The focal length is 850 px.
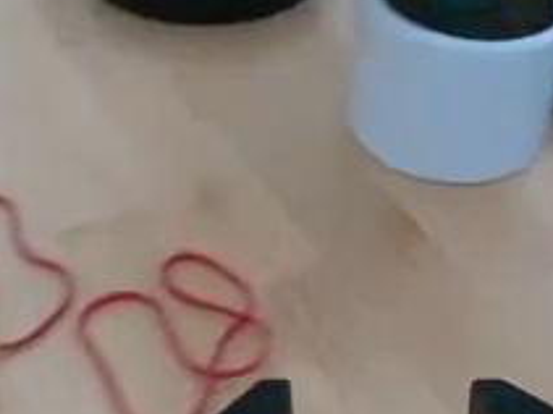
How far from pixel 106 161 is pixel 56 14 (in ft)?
0.44

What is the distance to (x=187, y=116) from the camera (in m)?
0.42

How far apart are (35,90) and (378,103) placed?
176 mm

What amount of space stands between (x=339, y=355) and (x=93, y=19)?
265 mm

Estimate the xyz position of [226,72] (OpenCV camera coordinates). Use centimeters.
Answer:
(-2.6, -7.0, 45.3)

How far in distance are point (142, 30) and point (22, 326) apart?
21.3cm

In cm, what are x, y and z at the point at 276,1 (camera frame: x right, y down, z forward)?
(0.0, -11.6, 49.1)

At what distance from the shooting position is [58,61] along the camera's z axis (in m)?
0.46

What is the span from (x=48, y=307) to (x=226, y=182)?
0.334 ft

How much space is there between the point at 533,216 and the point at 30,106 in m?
0.25

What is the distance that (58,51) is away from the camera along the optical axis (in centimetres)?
46.4

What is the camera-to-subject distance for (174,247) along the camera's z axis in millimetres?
358

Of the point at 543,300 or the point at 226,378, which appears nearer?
the point at 226,378

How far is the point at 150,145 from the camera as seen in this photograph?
40.7cm

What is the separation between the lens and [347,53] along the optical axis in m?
0.47

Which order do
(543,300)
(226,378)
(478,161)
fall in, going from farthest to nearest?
(478,161) > (543,300) > (226,378)

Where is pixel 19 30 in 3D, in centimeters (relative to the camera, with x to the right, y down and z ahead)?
(-14.1, -9.7, 47.8)

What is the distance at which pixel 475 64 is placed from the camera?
1.149 ft

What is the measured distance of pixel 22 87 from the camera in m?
0.44

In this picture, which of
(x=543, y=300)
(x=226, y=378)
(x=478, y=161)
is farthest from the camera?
(x=478, y=161)

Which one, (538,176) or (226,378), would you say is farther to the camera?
(538,176)

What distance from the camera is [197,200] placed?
14.97 inches
